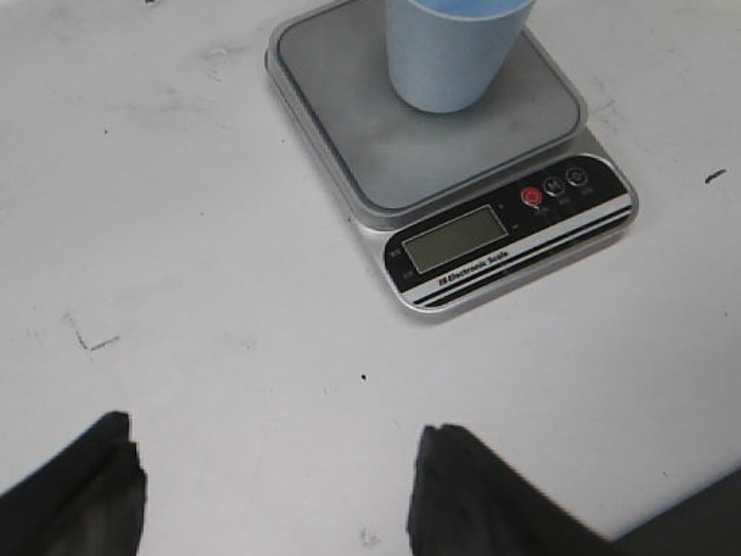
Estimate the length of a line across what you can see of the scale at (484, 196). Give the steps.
Actual size ≈ 14.5 cm
Opposite edges: (341, 191), (559, 70)
Apparent size = √((559 − 341)² + (191 − 70)²) = 249 px
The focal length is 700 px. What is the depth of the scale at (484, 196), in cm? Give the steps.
Depth = focal length × actual size ÷ apparent size = 700 × 14.5 ÷ 249 = 40.8 cm
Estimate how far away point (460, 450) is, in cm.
10.4
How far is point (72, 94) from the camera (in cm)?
45.4
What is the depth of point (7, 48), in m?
0.471
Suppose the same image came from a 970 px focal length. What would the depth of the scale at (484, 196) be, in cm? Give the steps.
Depth = focal length × actual size ÷ apparent size = 970 × 14.5 ÷ 249 = 56.5 cm
